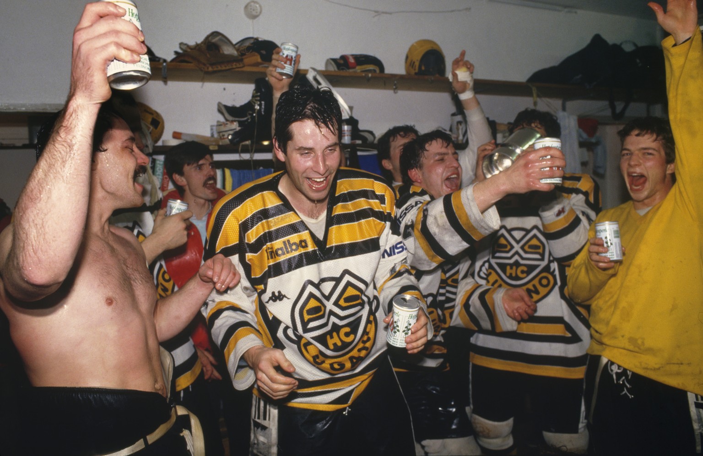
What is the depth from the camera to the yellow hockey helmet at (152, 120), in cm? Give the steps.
Edge pixels: (138, 101), (158, 141)
Physical size parallel to the image plane: about 40.0 cm
Size in the image = sqrt((158 - 138)^2 + (141 - 101)^2) = 45 px
Focal length: about 430 px
Depth = focal length * physical size / size in the image = 430 * 40.0 / 45 = 382.2 cm
